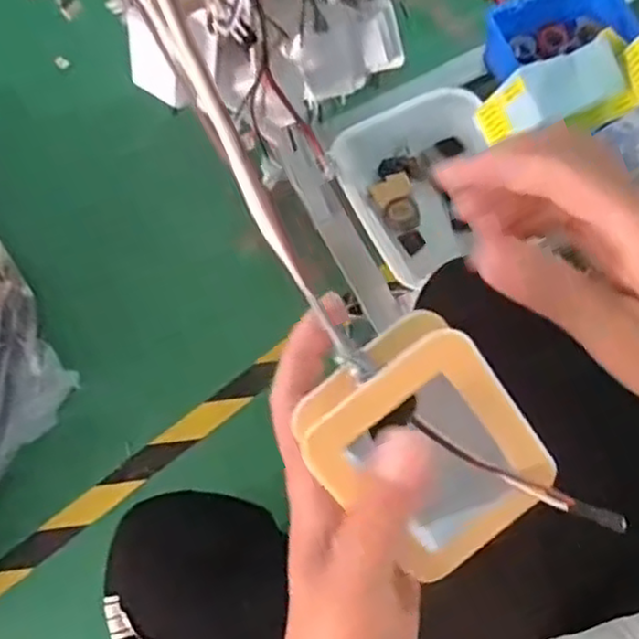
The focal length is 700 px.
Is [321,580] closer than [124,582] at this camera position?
Yes

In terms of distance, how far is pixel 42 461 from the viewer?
1.132m

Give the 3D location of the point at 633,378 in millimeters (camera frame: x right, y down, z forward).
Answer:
(118, 22, 249)

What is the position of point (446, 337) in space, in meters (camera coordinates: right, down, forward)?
(0.040, 0.006, 0.217)

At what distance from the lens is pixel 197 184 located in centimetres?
124.5

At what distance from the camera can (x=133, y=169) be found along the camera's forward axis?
1224mm

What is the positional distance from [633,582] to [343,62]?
1.533ft

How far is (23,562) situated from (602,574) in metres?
1.006

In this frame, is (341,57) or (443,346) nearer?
(443,346)

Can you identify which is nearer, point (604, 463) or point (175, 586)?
point (604, 463)

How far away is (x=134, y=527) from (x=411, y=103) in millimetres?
770

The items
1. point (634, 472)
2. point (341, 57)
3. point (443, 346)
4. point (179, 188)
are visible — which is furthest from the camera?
point (179, 188)

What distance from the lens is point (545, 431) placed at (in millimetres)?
385

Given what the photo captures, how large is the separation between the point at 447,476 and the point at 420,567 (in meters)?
0.036

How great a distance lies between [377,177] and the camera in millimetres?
1116

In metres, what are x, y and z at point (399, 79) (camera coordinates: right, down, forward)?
(0.128, -0.365, 1.117)

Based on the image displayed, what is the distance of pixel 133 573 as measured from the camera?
622 mm

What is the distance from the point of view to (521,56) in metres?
1.097

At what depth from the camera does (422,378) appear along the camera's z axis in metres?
0.220

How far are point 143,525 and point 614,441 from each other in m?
0.437

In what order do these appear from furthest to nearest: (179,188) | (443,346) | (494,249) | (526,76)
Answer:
(179,188) → (526,76) → (494,249) → (443,346)

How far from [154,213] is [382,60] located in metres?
0.499

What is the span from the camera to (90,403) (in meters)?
1.134
